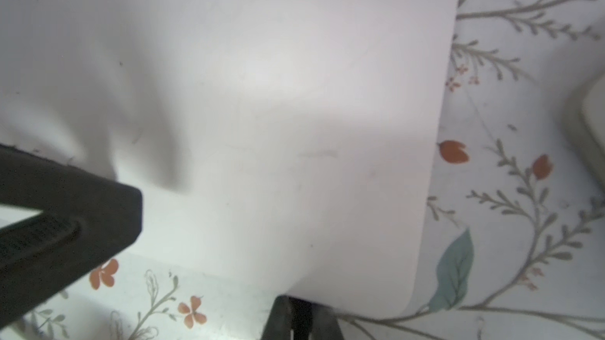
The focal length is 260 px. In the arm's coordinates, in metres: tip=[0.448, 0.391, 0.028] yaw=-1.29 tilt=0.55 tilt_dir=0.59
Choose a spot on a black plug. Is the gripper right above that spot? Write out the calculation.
Black plug: pixel (301, 320)
Where the gripper would land: (304, 309)
Offset right in the picture ≈ -0.002 m
Offset up in the picture ≈ -0.004 m
Picture right, in the arm's axes = (cos(yaw), sin(yaw)) = (cos(-1.29), sin(-1.29)) = (0.277, -0.961)
Picture up, in the arm's axes = (-sin(yaw), cos(yaw)) = (0.961, 0.277)
Move = offset right × picture right + offset up × picture up = -0.002 × (0.277, -0.961) + (-0.004) × (0.961, 0.277) = (-0.004, 0.001) m
New position = tip + move = (0.448, 0.391) + (-0.004, 0.001) = (0.444, 0.392) m
Distance to move = √((-0.004)² + 0.001²) = 0.004 m
Lined up (within 0.02 m)? 0.004 < 0.02, so yes
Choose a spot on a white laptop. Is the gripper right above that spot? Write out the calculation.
White laptop: pixel (254, 79)
Where the gripper would land: (304, 309)
Offset right in the picture ≈ -0.014 m
Offset up in the picture ≈ 0.076 m
Picture right, in the arm's axes = (cos(yaw), sin(yaw)) = (cos(-1.29), sin(-1.29)) = (0.277, -0.961)
Picture up, in the arm's axes = (-sin(yaw), cos(yaw)) = (0.961, 0.277)
Move = offset right × picture right + offset up × picture up = -0.014 × (0.277, -0.961) + 0.076 × (0.961, 0.277) = (0.069, 0.035) m
New position = tip + move = (0.448, 0.391) + (0.069, 0.035) = (0.517, 0.426) m
Distance to move = √(0.069² + 0.035²) = 0.077 m
Lined up (within 0.02 m)? 0.077 ≥ 0.02, so no
